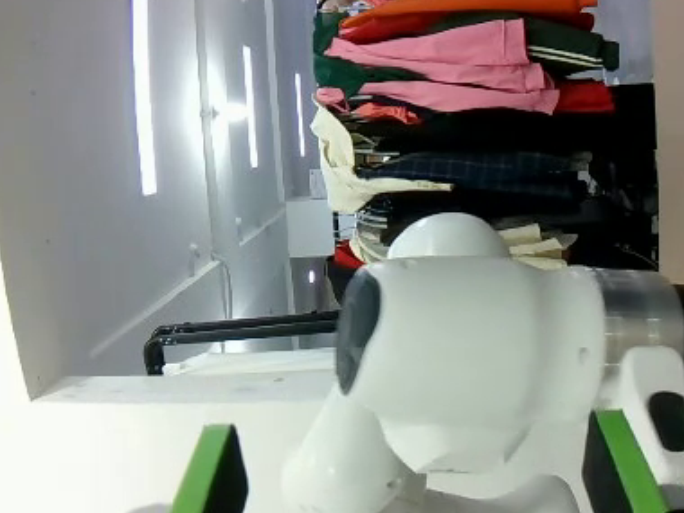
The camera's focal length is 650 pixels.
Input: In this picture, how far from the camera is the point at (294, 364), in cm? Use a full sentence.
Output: The point at (294, 364) lies at roughly 224.6 cm from the camera.
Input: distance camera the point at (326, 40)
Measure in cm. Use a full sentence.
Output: The distance between the lens and the point at (326, 40) is 205.6 cm.
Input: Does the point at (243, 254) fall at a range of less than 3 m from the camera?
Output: no
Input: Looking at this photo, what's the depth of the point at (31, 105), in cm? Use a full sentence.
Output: Measured from the camera, the point at (31, 105) is 214.8 cm away.
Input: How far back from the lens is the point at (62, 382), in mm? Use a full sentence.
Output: The point at (62, 382) has a depth from the camera of 2258 mm.
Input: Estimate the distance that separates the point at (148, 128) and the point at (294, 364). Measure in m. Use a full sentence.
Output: Measured in 3D, the distance from the point at (148, 128) to the point at (294, 364) is 1.724 m.
